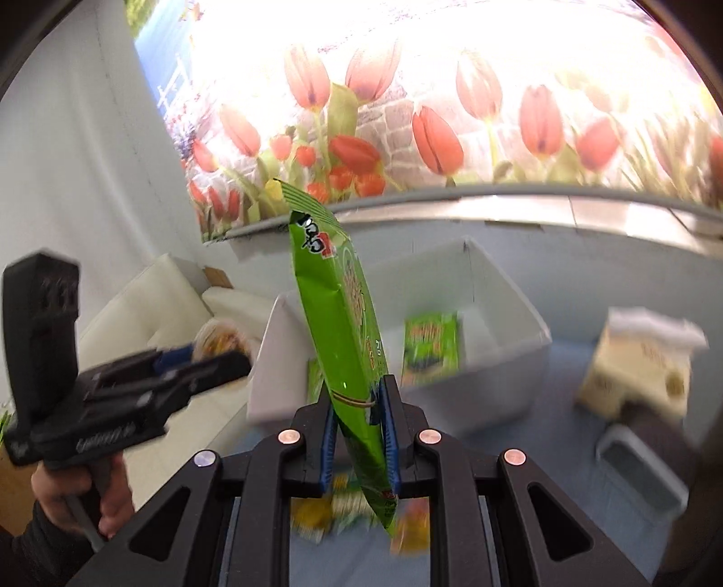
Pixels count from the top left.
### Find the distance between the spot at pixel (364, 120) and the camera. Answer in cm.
Looks like 32.7 cm.

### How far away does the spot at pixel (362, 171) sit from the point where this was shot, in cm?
I'd estimate 39.0 cm.

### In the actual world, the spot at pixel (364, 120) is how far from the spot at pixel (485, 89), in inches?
My estimate is 6.9 in.

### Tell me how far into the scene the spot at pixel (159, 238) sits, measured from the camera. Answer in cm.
The camera is 105.5 cm from the spot at pixel (159, 238).

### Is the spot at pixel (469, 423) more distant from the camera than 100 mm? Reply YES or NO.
YES.

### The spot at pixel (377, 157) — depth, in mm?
Looks like 363 mm.

